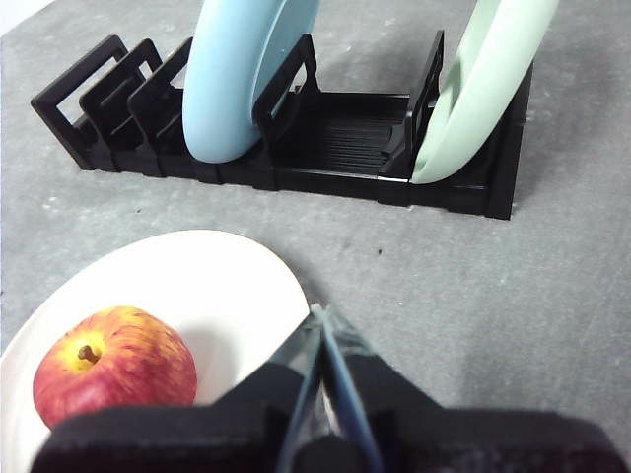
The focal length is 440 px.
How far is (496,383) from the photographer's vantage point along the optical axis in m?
0.234

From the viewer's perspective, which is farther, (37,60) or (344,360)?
(37,60)

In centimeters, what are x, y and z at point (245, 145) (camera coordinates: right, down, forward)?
(-5.9, -6.9, 33.8)

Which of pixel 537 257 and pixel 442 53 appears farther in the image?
pixel 442 53

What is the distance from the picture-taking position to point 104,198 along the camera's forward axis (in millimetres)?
406

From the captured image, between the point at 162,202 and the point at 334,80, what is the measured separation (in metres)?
0.214

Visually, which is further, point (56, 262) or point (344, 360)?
point (56, 262)

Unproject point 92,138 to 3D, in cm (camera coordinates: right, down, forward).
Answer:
(-22.4, -9.4, 43.4)

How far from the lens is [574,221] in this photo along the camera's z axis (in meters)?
0.288

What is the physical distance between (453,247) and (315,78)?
0.205 meters

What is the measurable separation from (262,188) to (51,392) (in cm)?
21.2

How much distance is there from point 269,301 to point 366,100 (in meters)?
0.212

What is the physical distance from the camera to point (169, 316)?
0.996ft

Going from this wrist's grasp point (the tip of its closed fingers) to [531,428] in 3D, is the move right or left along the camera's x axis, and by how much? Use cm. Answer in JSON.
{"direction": "right", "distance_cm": 2.6}

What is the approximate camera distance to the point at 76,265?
357mm

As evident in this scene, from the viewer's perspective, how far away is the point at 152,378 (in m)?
0.212

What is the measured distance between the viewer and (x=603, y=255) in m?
0.268

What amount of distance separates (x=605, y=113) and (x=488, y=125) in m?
0.188

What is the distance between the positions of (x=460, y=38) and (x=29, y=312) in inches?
18.24

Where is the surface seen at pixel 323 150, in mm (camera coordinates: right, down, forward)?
(0, -73, 380)

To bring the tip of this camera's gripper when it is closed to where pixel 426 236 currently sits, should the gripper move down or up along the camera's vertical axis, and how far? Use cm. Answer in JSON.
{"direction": "up", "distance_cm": 2.5}

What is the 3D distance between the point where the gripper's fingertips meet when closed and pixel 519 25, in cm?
14.7

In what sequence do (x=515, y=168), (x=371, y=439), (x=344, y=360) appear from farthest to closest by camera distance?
(x=515, y=168) → (x=344, y=360) → (x=371, y=439)

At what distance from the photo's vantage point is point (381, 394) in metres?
0.083

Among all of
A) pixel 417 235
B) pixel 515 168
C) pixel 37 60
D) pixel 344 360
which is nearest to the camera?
pixel 344 360

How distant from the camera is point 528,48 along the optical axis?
0.633ft

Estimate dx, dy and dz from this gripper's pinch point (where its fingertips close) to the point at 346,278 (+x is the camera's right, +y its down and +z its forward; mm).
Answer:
(16, 3, 163)
